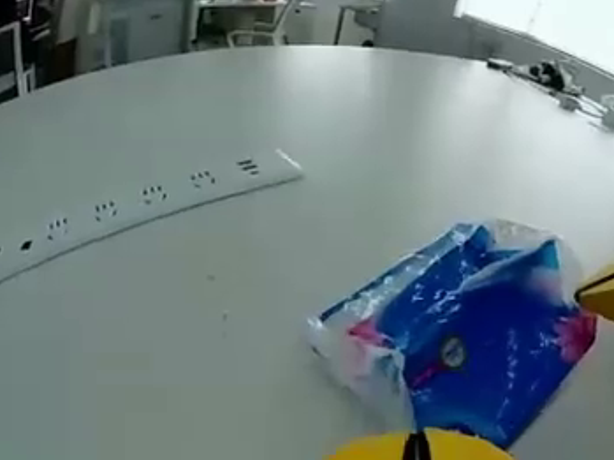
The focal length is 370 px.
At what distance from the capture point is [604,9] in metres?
1.331

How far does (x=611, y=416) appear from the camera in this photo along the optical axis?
130mm

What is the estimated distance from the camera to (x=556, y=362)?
14.3cm

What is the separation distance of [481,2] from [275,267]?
2655 millimetres

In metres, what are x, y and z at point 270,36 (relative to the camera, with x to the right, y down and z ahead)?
(-0.330, -1.295, 2.280)

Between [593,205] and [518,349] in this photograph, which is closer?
[518,349]

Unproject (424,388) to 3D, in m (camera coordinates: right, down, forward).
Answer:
(0.044, 0.063, 0.132)

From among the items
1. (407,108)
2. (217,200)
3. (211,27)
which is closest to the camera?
(217,200)

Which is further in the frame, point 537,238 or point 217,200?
point 217,200

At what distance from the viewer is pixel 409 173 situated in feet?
1.076

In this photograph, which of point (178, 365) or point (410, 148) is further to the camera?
point (410, 148)

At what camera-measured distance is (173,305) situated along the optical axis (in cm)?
19.1

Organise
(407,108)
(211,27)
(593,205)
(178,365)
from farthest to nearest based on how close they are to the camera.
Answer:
(211,27) > (407,108) > (593,205) > (178,365)

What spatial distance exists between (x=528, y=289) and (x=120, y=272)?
234 mm

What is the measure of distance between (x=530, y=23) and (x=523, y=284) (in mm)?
2428

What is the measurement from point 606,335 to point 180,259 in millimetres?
281

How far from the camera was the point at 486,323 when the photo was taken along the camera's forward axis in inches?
6.07

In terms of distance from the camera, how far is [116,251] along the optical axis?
0.728 ft

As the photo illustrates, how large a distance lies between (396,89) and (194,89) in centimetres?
32.7

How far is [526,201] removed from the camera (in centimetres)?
31.4

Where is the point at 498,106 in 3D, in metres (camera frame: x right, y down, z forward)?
(0.354, -0.250, 0.622)

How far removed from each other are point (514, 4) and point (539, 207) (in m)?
2.344

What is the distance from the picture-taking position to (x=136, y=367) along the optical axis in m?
0.159
